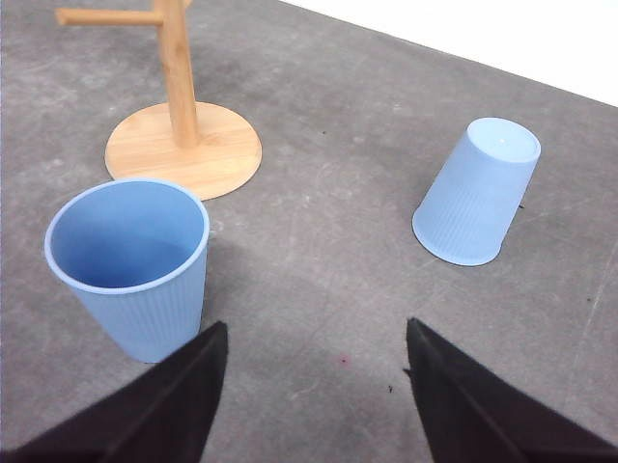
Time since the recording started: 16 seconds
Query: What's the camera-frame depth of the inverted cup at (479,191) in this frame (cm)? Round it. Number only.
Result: 34
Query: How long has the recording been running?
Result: The recording has been running for 16 seconds.
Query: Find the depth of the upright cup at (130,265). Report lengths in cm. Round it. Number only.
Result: 30
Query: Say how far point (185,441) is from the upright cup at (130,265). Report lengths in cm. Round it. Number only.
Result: 23
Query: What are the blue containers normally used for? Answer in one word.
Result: Drinking
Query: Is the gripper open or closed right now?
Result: The gripper is open.
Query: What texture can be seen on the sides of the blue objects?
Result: Their sides have fine vertical ridges.
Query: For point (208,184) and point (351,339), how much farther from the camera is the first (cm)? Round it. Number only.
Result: 8
